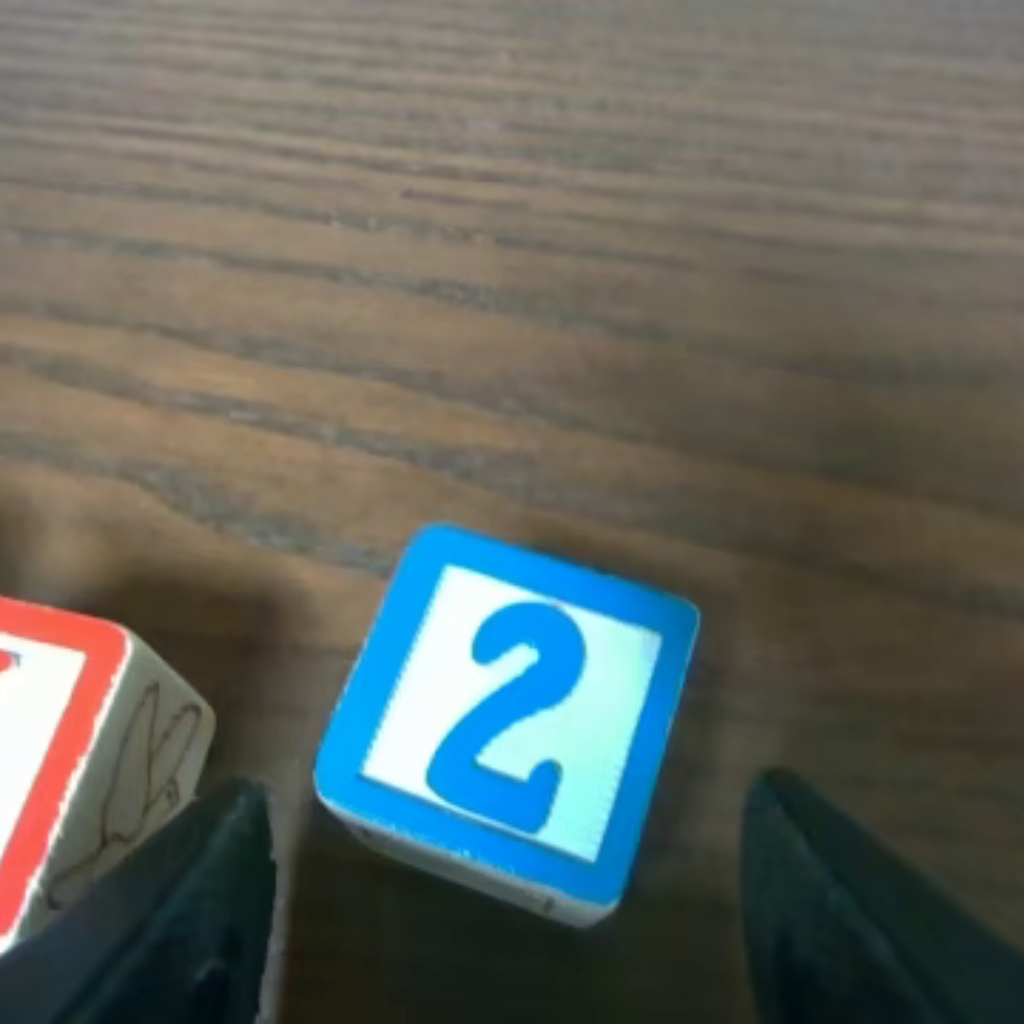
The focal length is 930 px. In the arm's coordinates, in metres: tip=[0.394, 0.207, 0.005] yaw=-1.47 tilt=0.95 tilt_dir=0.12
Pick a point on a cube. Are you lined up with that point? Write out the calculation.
Cube: pixel (493, 743)
Going straight down, the gripper lands at: (492, 846)
Gap right in the picture ~ 0.001 m
Gap up in the picture ~ 0.006 m
Picture right, in the arm's axes = (cos(yaw), sin(yaw)) = (cos(-1.47), sin(-1.47)) = (0.101, -0.995)
Picture up, in the arm's axes = (-sin(yaw), cos(yaw)) = (0.995, 0.101)
Move = gap right * picture right + gap up * picture up = 0.001 * (0.101, -0.995) + 0.006 * (0.995, 0.101) = (0.006, 0.000) m
Goal = tip + move = (0.394, 0.207) + (0.006, 0.000) = (0.400, 0.207) m
Length of the move = sqrt(0.006**2 + 0.000**2) = 0.006 m
Lined up (within 0.02 m)? 0.006 < 0.02, so yes
